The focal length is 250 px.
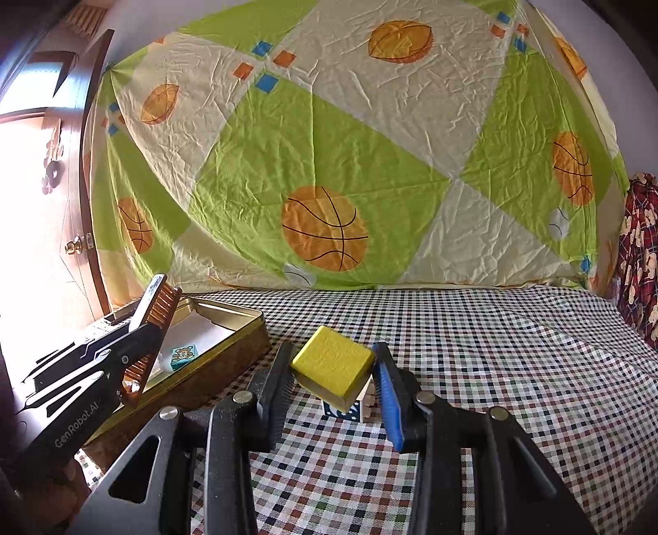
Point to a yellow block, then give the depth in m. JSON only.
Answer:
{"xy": [333, 362], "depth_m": 0.099}

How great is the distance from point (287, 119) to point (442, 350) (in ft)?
1.455

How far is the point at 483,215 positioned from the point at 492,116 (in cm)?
19.4

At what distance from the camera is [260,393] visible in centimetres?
7.9

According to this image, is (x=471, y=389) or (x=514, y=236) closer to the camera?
(x=471, y=389)

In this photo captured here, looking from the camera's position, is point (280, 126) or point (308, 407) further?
point (280, 126)

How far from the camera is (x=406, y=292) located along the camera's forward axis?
0.458 metres

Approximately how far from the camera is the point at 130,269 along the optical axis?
0.578 meters

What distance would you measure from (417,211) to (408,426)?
39.3 centimetres

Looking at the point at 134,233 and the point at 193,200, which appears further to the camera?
the point at 134,233

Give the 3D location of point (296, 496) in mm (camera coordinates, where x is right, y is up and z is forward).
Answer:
(-25, -149, 129)

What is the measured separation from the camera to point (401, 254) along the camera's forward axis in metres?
0.432

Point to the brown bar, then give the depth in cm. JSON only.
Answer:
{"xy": [158, 309], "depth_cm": 14.7}

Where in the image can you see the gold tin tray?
[232,325]

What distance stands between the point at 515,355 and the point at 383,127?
15.62 inches

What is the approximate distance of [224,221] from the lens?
471 millimetres

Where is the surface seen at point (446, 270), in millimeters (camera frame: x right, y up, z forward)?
(211, 22, 431)

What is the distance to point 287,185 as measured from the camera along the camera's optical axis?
16.62 inches

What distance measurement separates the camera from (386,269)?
44.8 cm

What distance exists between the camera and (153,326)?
0.449ft
